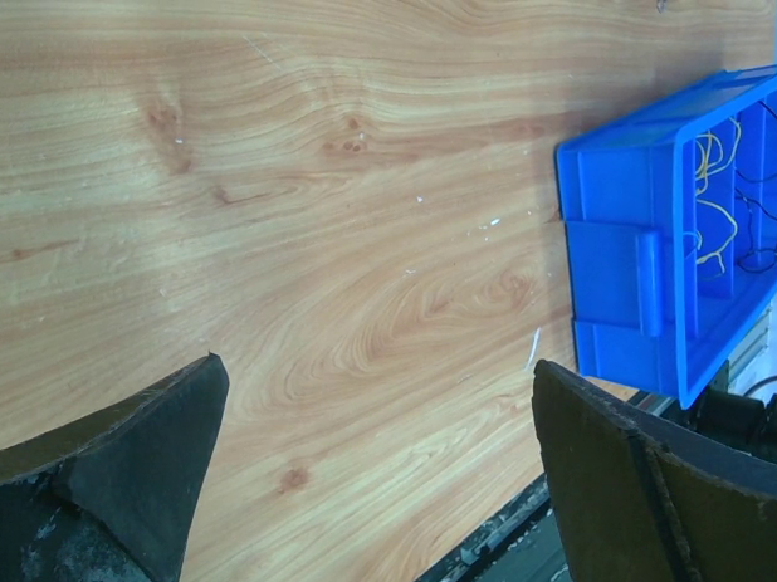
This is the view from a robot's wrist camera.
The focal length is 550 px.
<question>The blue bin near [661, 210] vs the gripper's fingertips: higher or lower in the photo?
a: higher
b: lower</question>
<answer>a</answer>
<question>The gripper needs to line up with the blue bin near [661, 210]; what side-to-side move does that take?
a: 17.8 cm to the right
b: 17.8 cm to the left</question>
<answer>a</answer>
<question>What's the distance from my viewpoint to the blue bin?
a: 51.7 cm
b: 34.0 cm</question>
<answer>b</answer>
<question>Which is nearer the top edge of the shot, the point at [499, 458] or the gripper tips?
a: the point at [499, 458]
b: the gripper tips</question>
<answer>b</answer>
